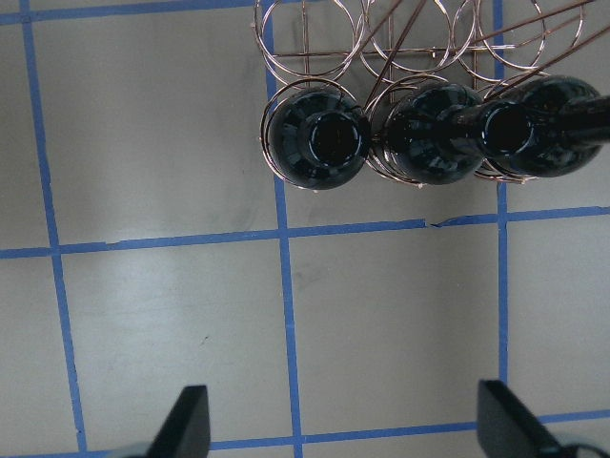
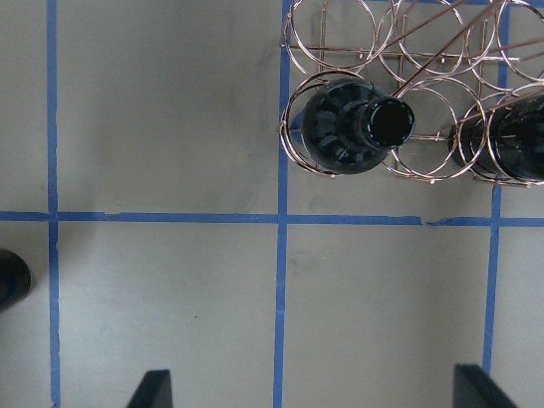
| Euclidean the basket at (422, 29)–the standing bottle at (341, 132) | 10.4 in |
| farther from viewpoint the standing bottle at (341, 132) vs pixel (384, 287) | pixel (384, 287) |
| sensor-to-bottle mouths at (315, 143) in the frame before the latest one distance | 8.4 in |
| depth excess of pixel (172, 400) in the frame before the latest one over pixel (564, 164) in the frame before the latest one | 7.6 in |
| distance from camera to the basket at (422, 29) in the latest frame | 19.3 in |
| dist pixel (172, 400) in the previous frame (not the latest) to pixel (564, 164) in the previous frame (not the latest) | 17.8 in |
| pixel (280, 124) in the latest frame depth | 19.2 in |
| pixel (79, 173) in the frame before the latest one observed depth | 18.2 in |
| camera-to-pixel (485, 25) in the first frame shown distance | 17.8 in |
